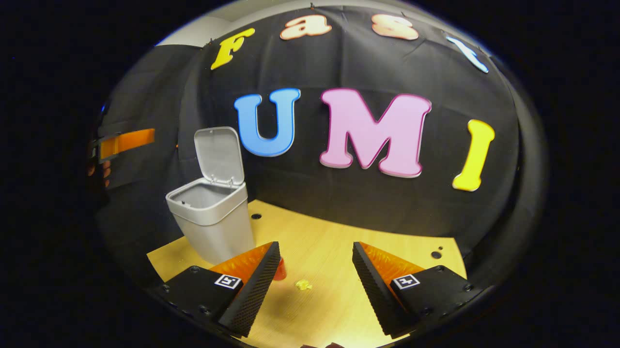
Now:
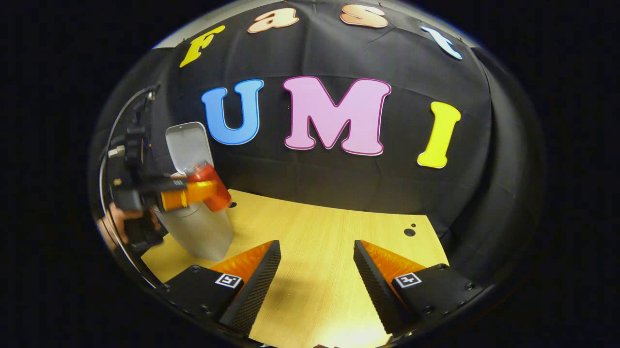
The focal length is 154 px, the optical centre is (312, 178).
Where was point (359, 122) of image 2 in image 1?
[399, 140]
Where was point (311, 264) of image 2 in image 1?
[335, 285]
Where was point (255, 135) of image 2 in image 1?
[289, 147]
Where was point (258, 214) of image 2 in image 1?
[284, 229]
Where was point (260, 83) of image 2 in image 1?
[297, 93]
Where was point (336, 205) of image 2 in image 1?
[366, 225]
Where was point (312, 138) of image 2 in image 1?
[349, 156]
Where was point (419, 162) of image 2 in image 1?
[454, 185]
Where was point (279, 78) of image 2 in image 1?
[317, 89]
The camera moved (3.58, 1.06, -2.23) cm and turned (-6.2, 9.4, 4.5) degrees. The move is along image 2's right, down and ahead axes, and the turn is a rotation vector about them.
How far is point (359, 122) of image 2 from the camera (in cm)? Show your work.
In image 1: (399, 140)
Lens distortion: too large to triangulate
Depth ≈ 48.0 cm
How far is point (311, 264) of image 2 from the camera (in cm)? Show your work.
In image 1: (335, 285)
Lens distortion: too large to triangulate
Depth ≈ 42.7 cm
